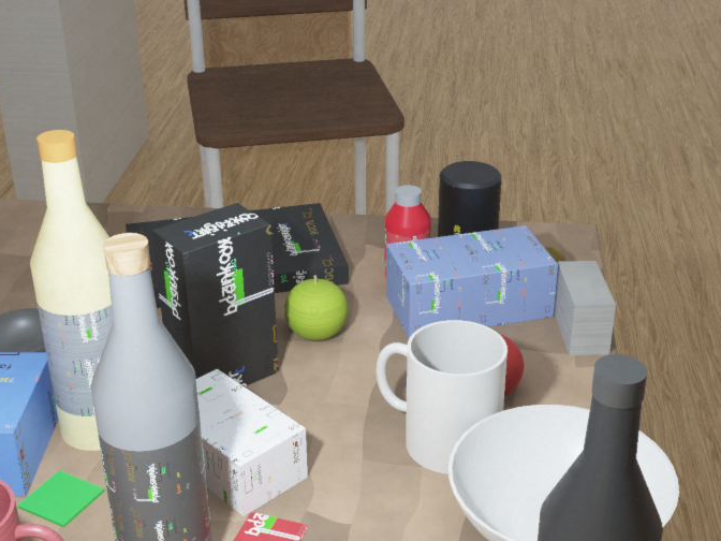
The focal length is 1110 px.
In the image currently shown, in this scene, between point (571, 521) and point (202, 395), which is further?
point (202, 395)

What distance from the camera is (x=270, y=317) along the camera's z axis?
111.3 cm

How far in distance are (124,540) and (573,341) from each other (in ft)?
1.720

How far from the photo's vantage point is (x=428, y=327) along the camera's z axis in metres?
1.023

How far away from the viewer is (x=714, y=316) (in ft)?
8.216

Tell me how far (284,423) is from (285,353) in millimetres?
203

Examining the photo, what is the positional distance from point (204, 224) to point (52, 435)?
248mm

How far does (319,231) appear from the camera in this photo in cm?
136.9

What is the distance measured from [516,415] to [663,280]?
1753 millimetres

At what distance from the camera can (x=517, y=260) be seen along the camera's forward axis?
3.972 ft

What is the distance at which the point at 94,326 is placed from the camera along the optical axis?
0.982 m

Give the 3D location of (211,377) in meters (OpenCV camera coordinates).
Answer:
(-0.140, 0.101, 1.046)

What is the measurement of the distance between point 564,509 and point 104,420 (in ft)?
1.116

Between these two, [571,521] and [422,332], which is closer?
[571,521]

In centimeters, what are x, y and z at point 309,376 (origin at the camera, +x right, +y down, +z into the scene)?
(-5.3, 10.9, 114.5)

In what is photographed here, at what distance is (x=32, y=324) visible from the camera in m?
1.212

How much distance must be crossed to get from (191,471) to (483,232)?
54.2 centimetres

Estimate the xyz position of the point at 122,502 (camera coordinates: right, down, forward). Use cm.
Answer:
(-17.9, 17.5, 83.9)

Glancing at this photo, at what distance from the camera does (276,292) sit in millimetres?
1289

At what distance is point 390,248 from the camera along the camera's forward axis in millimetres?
1236
